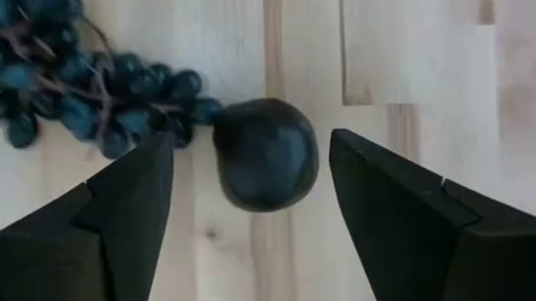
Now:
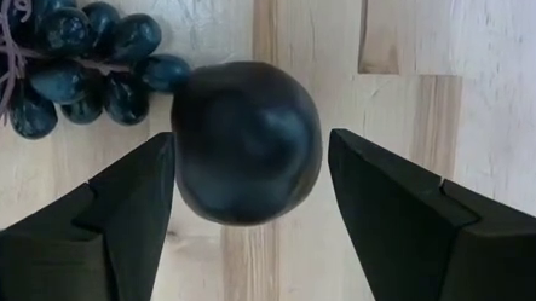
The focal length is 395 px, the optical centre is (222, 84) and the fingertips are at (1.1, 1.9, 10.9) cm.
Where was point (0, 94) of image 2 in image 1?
[94, 129]
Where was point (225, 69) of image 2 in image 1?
[248, 103]
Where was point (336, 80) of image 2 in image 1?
[328, 110]
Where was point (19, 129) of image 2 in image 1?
[105, 154]
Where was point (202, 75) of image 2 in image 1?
[231, 109]
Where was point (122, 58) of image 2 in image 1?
[177, 100]
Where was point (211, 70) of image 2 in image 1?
[237, 105]
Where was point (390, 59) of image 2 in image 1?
[365, 94]
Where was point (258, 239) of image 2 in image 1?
[277, 238]
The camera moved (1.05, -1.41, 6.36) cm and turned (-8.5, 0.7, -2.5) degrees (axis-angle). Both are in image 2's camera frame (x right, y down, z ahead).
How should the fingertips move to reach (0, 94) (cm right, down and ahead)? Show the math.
Match in image 1: (94, 129)
Lens distortion: small
Without the rotation = (94, 129) rotated by (8.5, -0.7, 2.5) degrees = (89, 65)
Shift in x = 89 − 0 = 89 px
Pixels from centre = 89 − 222 = -133 px
Depth = (focal length × move right − pixels from centre × move ahead) ÷ shift = (395 × 1.05 − (-133) × 6.36) ÷ 89 = (414.75 − (-845.88)) ÷ 89 = 1260.63 ÷ 89 = 14.2 cm
Right of the camera = (x − centre x) × depth ÷ focal length = (0 − 222) × 14.2 ÷ 395 = -8.0 cm
Down from the camera = (y − centre y) × depth ÷ focal length = (94 − 84) × 14.2 ÷ 395 = 0.4 cm
From the fingertips = (right, down, depth) − fingertips = (-8.0, 0.4, 14.2) − (1.1, 1.9, 10.9) = (-9.1, -1.5, 3.3) cm
Would the fingertips close on that exact spot? no
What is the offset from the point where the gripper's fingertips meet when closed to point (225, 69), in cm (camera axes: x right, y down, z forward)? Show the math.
Match in image 1: (248, 103)
Lens distortion: small
Without the rotation = (248, 103) rotated by (8.5, -0.7, 2.5) degrees = (244, 45)
Shift in y = 45 − 69 = -24 px
Pixels from centre = 45 − 84 = -39 px
Depth = (focal length × move down − pixels from centre × move ahead) ÷ shift = (395 × (-1.41) − (-39) × 6.36) ÷ (-24) = (-556.95 − (-248.04)) ÷ (-24) = -308.91 ÷ (-24) = 12.9 cm
Right of the camera = (x − centre x) × depth ÷ focal length = (225 − 222) × 12.9 ÷ 395 = 0.1 cm
Down from the camera = (y − centre y) × depth ÷ focal length = (69 − 84) × 12.9 ÷ 395 = -0.5 cm
From the fingertips = (right, down, depth) − fingertips = (0.1, -0.5, 12.9) − (1.1, 1.9, 10.9) = (-1.0, -2.4, 2.0) cm
Would the fingertips close on that exact spot? no
